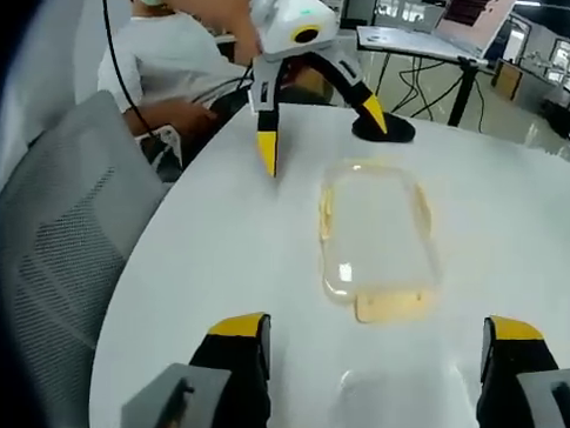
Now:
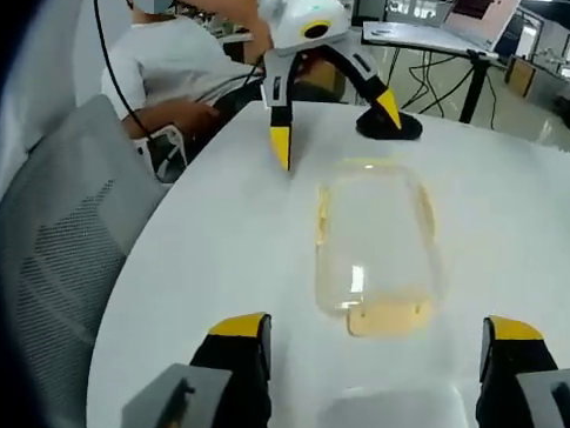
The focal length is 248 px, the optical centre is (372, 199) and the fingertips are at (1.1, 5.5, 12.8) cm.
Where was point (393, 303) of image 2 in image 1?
[395, 291]
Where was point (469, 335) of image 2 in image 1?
[468, 320]
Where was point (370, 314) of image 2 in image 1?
[376, 302]
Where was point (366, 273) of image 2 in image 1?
[355, 270]
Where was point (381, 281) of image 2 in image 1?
[381, 274]
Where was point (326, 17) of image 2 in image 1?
[315, 22]
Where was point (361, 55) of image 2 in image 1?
[347, 62]
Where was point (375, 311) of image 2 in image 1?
[380, 298]
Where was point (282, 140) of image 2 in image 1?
[269, 145]
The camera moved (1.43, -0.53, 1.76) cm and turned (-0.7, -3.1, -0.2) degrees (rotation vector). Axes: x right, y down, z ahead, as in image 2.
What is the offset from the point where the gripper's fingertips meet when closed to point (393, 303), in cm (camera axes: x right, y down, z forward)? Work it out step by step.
Same point in image 1: (395, 291)
Lens distortion: small
Corrected for the turn = (395, 291) rotated by (0.7, 3.1, 0.2) degrees = (408, 288)
Parallax in x = 408 - 393 = 15 px
Pixels from centre = 408 - 372 = 36 px
Depth = (focal length * move right - pixels from centre * move ahead) / parallax = (248 * 1.43 - 36 * 1.76) / 15 = (354.64 - 63.36) / 15 = 291.28 / 15 = 19.4 cm
Right of the camera ~ 1.7 cm
Down from the camera ~ 8.7 cm
From the fingertips = (right, down, depth) - fingertips = (1.7, 8.7, 19.4) - (1.1, 5.5, 12.8) = (0.6, 3.2, 6.6) cm
If I closed now, would that point be between the fingertips? no
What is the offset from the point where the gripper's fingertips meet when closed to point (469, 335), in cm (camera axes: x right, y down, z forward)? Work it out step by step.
Same point in image 1: (468, 320)
Lens distortion: too large to triangulate
Estimated depth ~ 17.0 cm
Right of the camera ~ 8.0 cm
Down from the camera ~ 11.2 cm
From the fingertips = (right, down, depth) - fingertips = (8.0, 11.2, 17.0) - (1.1, 5.5, 12.8) = (6.9, 5.7, 4.2) cm
If I closed now, would that point be between the fingertips? no
